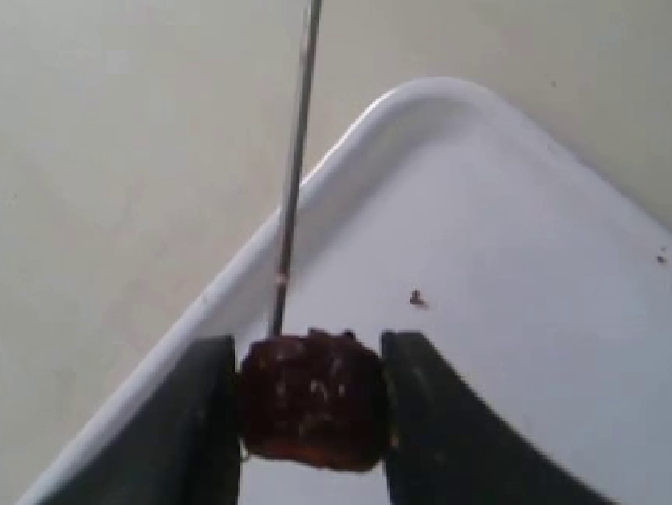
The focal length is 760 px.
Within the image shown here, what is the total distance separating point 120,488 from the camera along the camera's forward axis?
0.078 m

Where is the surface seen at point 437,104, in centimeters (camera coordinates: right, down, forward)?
(3.3, -4.8, 24.9)

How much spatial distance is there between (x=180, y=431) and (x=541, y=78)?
193 millimetres

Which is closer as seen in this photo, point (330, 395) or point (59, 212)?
point (330, 395)

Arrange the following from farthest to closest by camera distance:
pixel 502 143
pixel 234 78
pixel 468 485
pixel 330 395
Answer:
pixel 234 78 > pixel 502 143 > pixel 330 395 > pixel 468 485

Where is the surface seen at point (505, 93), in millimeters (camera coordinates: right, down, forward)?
(55, -52, 248)

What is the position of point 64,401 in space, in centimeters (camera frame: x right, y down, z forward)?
(-10.2, 5.6, 28.7)

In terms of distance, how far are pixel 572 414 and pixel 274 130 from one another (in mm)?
133

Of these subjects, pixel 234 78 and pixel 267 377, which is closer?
pixel 267 377

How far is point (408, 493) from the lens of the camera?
103 millimetres

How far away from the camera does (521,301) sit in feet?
0.807

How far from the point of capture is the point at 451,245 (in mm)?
251

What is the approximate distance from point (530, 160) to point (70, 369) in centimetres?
18.2

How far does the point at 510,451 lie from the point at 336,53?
0.200 metres

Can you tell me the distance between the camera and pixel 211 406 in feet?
0.315

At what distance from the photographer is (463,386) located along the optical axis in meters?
0.100

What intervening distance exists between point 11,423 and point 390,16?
0.206 m

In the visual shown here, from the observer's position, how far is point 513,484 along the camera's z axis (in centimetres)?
7.8

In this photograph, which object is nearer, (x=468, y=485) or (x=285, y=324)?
(x=468, y=485)

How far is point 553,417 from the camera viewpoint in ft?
0.800

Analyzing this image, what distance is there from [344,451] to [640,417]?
0.502ft

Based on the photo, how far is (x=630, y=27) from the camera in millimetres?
239

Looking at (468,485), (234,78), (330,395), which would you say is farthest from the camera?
(234,78)
